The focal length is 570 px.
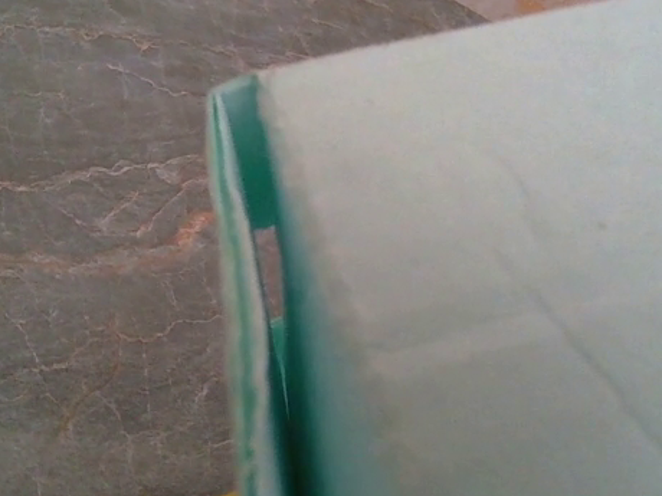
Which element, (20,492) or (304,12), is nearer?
(20,492)

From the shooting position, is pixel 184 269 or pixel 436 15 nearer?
pixel 184 269

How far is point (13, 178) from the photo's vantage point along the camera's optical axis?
0.20 metres

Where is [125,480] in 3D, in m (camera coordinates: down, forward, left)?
(0.071, 0.166, 0.063)

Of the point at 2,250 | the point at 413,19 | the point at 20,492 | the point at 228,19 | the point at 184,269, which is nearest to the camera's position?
the point at 20,492

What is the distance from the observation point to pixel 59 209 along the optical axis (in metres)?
0.20

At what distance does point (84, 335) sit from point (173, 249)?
0.05 m

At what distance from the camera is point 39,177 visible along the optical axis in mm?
200

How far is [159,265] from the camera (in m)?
0.21

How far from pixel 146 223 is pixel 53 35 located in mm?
92

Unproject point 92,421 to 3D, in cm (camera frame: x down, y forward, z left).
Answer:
(5.4, 17.0, 7.4)

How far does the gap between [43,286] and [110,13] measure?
140mm

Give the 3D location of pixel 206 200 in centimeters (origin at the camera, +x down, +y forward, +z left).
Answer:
(-1.9, 23.4, 5.2)

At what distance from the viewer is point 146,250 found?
8.20 inches

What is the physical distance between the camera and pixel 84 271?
19.2 centimetres

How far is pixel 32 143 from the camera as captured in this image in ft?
0.67

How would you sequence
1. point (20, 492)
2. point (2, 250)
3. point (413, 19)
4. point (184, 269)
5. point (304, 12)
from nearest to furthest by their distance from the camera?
point (20, 492) → point (2, 250) → point (184, 269) → point (304, 12) → point (413, 19)

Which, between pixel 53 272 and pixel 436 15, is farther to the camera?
pixel 436 15

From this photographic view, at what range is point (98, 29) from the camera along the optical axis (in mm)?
248

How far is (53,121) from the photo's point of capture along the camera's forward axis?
0.21 metres

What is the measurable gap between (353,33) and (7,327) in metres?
0.27

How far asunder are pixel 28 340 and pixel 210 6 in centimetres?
20.0

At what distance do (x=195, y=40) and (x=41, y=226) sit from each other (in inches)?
5.12
